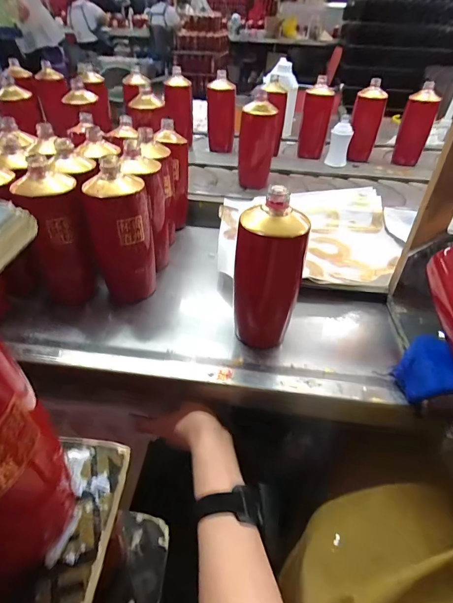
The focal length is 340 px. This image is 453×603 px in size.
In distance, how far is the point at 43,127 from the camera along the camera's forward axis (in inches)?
22.36

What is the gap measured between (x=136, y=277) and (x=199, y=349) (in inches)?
6.70

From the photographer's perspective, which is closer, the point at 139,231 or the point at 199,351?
the point at 139,231

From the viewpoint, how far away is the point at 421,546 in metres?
0.34

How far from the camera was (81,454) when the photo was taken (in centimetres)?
27.0

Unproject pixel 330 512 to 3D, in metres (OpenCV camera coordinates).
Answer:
(0.121, 0.246, 0.397)

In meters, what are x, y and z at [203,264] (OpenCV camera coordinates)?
(-0.041, -0.067, 0.620)

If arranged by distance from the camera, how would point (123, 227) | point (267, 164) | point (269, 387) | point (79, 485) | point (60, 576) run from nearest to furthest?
point (60, 576)
point (79, 485)
point (269, 387)
point (123, 227)
point (267, 164)

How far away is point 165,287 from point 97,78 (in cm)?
76.5

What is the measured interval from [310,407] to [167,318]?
0.957 ft

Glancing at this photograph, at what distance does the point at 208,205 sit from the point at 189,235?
91mm

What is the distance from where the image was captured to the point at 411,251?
486 mm

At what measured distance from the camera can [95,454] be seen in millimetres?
271

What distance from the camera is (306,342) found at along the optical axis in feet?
1.68

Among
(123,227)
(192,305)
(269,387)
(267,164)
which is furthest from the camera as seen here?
(267,164)

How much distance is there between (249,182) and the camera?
2.881ft

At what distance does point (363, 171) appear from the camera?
90.8cm

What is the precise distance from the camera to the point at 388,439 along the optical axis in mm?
434

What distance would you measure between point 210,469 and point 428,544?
0.23 metres

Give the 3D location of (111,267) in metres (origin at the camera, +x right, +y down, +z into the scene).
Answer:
(-0.179, -0.053, 0.534)

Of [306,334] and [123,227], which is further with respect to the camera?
[306,334]

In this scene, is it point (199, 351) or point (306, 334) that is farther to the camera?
point (199, 351)

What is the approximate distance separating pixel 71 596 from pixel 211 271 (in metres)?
0.47
